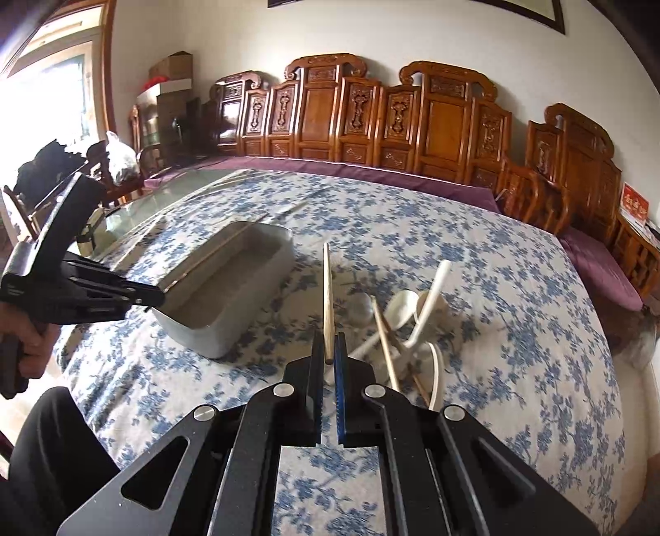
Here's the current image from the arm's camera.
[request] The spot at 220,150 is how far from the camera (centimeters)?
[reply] It's 160.3 cm away.
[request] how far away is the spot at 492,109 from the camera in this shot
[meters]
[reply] I'd estimate 0.856 m.
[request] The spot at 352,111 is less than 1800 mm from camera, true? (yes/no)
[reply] Yes.
